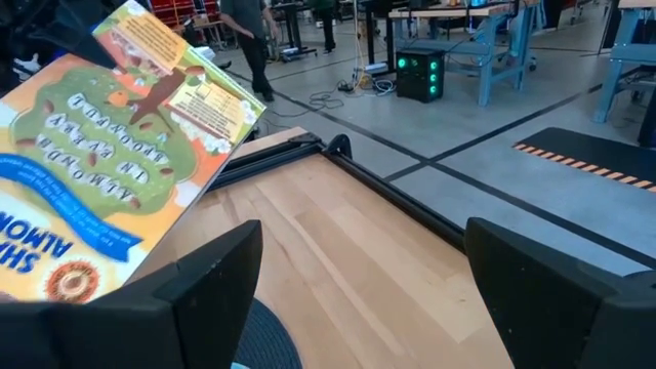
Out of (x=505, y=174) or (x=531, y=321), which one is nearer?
(x=531, y=321)

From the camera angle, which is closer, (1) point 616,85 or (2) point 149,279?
(2) point 149,279

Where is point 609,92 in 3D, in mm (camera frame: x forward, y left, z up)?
(2495, -2130, 688)

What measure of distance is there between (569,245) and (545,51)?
13.249 feet

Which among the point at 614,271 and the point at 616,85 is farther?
the point at 616,85

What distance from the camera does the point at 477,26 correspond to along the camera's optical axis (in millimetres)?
3495

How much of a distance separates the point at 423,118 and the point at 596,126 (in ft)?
4.361

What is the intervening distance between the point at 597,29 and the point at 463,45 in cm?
337.3

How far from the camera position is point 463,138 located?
8.765 feet

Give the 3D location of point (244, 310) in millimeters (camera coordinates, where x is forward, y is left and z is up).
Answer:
(88, 22, -33)

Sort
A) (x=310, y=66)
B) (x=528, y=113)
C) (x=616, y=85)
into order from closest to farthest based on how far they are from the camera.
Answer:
(x=616, y=85), (x=528, y=113), (x=310, y=66)

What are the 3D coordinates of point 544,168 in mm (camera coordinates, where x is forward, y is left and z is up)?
(2139, -1403, 98)

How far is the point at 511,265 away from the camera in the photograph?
0.262ft

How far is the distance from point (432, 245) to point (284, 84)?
4807 millimetres

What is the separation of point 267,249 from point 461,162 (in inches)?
84.93

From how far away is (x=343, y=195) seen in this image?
23.59 inches

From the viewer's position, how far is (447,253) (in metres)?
0.437

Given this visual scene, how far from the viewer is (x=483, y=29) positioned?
9.719ft

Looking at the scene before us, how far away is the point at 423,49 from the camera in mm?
3550

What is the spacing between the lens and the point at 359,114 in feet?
11.599

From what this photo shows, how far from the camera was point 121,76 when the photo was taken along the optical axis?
364 millimetres

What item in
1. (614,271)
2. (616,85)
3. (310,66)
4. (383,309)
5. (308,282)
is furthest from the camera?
(310,66)

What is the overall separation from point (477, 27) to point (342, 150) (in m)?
3.533
